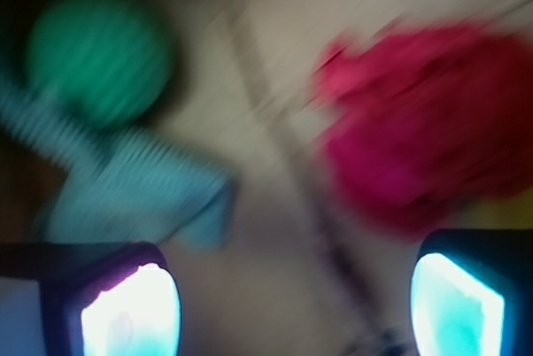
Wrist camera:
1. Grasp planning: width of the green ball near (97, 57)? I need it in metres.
0.043 metres
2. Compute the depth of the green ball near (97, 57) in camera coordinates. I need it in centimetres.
9.2 centimetres
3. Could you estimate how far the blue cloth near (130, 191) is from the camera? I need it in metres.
0.103 metres
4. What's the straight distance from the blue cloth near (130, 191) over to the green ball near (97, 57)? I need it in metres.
0.043 metres
